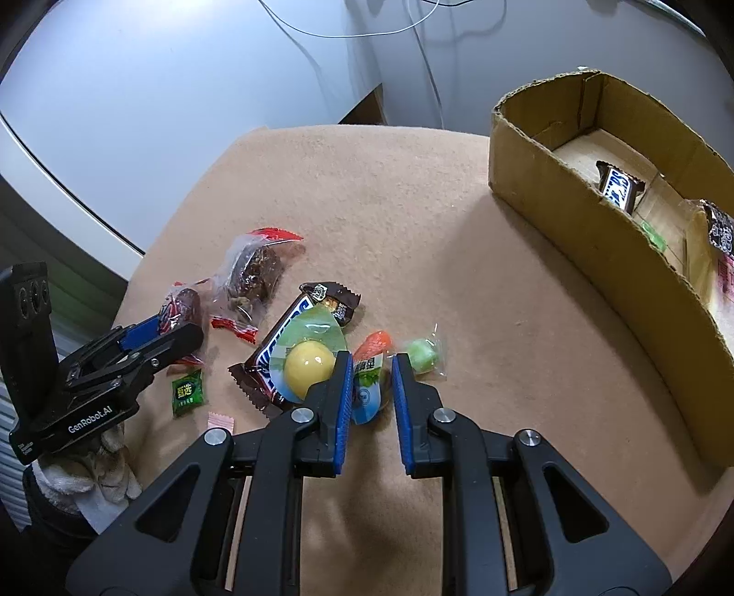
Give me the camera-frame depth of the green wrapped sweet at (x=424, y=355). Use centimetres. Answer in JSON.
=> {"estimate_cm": 12.7}
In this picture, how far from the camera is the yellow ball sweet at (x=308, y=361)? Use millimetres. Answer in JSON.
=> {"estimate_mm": 120}
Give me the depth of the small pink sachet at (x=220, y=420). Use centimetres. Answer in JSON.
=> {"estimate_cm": 14.3}
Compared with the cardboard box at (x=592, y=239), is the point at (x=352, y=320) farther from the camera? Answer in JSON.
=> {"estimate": true}
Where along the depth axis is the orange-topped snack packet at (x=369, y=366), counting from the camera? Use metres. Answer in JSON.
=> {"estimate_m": 0.115}
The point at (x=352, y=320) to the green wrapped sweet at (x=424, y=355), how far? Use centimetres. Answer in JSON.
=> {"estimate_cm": 4.7}
